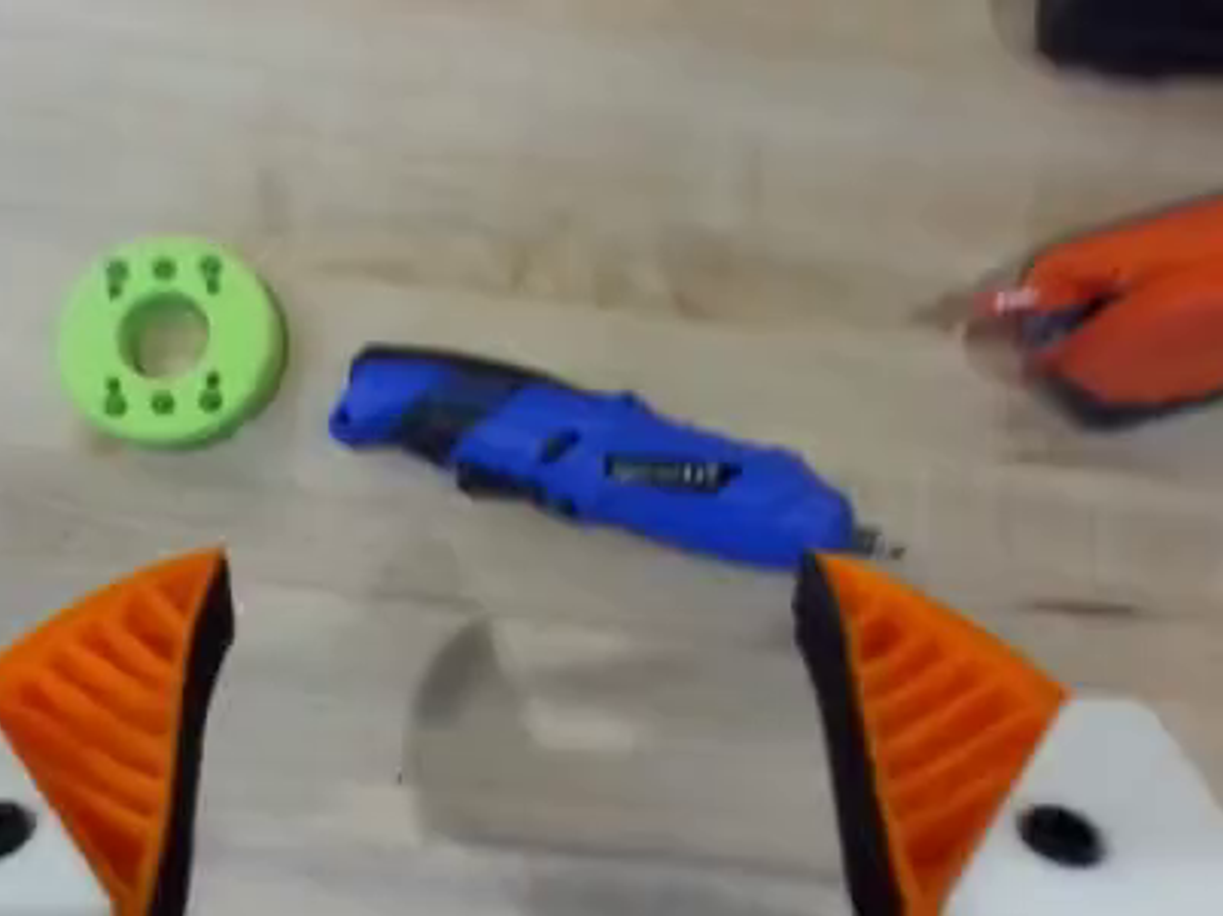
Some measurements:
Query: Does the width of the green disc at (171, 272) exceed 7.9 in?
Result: No
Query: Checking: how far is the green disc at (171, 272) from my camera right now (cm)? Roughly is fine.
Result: Approximately 46 cm.
